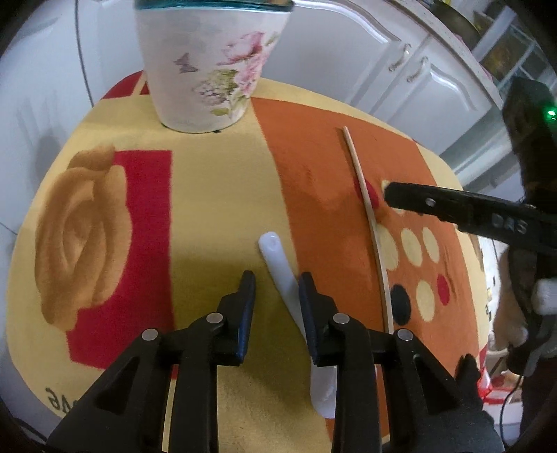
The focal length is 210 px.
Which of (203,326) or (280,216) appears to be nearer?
(203,326)

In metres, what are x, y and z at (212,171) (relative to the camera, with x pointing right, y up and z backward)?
(-0.047, 0.042, -0.152)

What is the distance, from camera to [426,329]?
0.149m

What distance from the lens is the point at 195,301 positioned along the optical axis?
11.4 cm

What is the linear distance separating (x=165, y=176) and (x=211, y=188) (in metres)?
0.037

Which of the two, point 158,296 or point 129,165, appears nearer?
point 158,296

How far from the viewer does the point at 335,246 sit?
0.155m

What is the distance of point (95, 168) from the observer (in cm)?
12.5

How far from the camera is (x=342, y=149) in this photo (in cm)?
20.5

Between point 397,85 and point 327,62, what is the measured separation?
0.224 meters

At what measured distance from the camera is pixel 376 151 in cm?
22.4

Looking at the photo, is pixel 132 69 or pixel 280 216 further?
pixel 132 69

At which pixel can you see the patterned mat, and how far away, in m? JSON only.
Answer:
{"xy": [216, 195], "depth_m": 0.145}

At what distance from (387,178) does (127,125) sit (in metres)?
0.272

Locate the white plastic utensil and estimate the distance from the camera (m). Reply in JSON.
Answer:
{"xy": [279, 260], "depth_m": 0.136}

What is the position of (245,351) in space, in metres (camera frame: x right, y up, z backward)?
(-0.011, -0.047, -0.071)

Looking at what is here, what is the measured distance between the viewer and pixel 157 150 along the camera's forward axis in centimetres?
14.6

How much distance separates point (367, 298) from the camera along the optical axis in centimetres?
14.5
